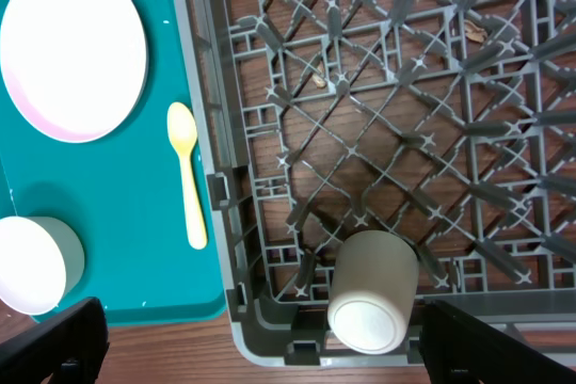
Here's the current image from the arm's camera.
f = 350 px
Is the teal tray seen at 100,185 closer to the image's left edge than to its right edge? Yes.
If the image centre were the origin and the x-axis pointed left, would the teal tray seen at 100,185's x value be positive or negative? Positive.
